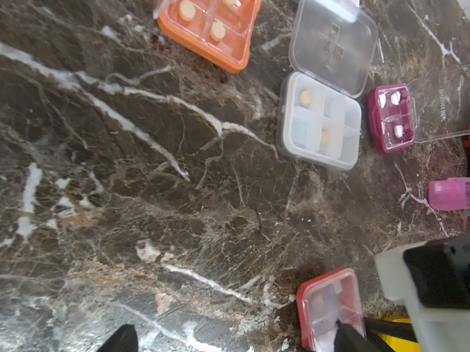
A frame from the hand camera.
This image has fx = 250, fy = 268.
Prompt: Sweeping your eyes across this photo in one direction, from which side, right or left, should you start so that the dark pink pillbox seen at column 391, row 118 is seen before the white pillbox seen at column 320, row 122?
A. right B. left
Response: A.

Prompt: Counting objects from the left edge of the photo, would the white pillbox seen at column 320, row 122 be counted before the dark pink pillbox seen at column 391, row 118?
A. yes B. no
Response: A.

